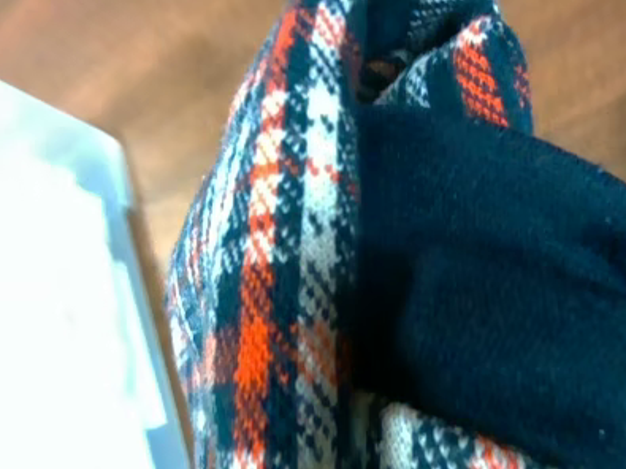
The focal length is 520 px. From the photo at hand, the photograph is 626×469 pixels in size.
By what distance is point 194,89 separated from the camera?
0.39 meters

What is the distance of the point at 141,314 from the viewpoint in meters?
0.37

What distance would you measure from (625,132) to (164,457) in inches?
12.80

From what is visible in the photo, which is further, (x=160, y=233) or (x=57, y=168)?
(x=160, y=233)

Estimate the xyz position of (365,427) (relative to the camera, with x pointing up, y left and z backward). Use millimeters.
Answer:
(-24, -7, -63)

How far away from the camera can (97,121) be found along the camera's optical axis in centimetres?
43.8

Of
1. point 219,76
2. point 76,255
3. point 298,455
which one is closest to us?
point 298,455

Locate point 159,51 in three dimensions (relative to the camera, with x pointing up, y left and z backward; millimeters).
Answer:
(143, 119, -412)

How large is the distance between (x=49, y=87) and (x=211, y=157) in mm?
210

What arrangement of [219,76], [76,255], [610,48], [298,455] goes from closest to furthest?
[298,455] → [610,48] → [76,255] → [219,76]

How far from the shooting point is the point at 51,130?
0.36m

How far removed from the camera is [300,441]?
61 mm

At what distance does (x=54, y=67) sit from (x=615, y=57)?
45.1 cm

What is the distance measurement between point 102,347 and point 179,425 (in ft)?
0.24

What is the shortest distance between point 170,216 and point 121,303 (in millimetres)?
70

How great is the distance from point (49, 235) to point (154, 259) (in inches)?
2.91

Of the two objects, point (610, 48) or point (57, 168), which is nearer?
point (610, 48)

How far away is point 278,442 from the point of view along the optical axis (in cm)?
6.2

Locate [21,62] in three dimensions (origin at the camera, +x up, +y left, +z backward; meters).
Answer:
(0.162, 0.273, -0.506)

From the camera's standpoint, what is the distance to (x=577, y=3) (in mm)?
258

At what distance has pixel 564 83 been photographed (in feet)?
0.84

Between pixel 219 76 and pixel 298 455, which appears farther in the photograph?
pixel 219 76

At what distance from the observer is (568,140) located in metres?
0.25
